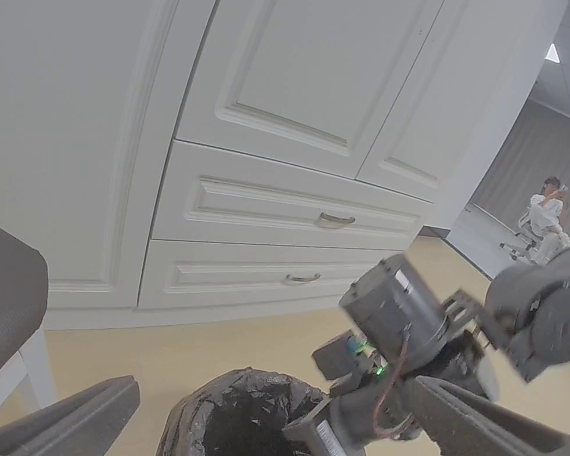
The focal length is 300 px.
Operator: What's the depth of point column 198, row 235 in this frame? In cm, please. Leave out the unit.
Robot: 54.1
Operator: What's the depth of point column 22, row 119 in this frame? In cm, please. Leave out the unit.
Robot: 29.2
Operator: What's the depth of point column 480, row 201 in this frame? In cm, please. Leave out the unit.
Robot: 474.3
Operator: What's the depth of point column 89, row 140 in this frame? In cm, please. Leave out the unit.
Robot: 35.6
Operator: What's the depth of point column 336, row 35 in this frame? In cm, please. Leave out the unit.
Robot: 43.5
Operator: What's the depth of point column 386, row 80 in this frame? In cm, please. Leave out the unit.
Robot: 53.3
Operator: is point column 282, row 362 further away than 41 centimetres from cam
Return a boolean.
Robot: true
